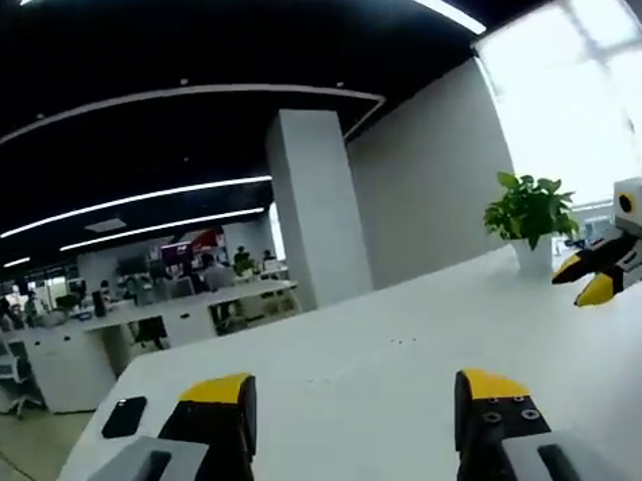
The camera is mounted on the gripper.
Range to the point at [440, 130]? 2.23m
I'd like to know the distance between the point near [530, 214] and the point at [437, 154]. 1.78m
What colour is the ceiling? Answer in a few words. Black
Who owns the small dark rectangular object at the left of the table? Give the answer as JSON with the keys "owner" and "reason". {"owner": null, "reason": "The photo doesn't show who owns it."}
ok so the point near [530, 214] and the point at [474, 227], which one is further away from the camera in this shot the point at [474, 227]
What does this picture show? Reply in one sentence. A robot gripper's two fingers reach over a mostly empty white table in an open office, with a leafy plant and another gripper on the right and desks and people in the background.
In this picture, how far from the camera is the point at [173, 367]? 0.64m
